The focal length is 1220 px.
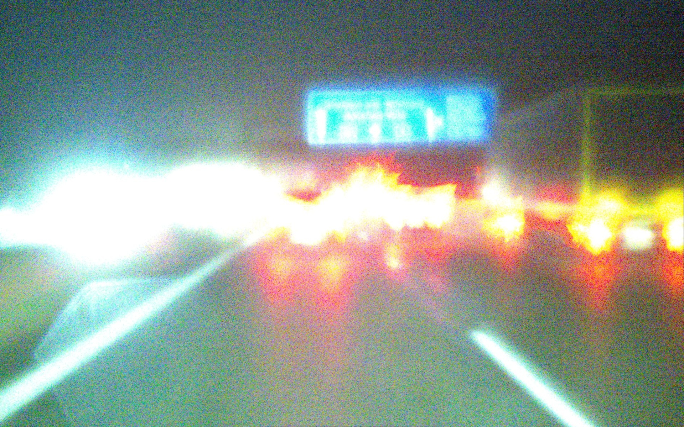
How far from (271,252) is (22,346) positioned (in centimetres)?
1636

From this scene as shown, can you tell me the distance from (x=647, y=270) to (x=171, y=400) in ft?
60.9

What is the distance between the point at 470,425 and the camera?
8.17 meters

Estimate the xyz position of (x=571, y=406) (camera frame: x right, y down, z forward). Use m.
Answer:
(1.66, 1.40, 8.74)

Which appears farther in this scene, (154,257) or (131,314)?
(154,257)

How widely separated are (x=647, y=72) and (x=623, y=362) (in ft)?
52.4

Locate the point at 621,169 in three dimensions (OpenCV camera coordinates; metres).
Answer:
(5.97, -0.83, 25.83)

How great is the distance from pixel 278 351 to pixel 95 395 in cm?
285

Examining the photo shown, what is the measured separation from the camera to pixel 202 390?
366 inches

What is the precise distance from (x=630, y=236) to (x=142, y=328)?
14.7 m

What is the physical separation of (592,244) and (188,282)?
965cm

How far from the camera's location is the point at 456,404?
869cm

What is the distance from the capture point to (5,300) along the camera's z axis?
1244 cm

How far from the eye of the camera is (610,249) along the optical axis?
26.0 meters

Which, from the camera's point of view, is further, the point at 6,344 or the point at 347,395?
the point at 6,344

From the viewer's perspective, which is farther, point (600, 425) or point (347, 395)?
point (347, 395)

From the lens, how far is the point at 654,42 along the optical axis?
2560 centimetres

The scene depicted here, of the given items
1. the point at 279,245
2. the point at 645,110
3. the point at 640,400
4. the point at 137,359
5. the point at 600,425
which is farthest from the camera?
the point at 279,245

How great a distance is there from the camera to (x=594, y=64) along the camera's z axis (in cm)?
2586

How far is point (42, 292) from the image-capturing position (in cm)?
1405

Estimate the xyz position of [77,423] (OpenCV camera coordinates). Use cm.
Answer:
(-171, 140, 798)

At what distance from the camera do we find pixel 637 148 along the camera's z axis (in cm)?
2578

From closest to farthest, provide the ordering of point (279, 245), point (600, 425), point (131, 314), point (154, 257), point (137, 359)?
point (600, 425) → point (137, 359) → point (131, 314) → point (154, 257) → point (279, 245)
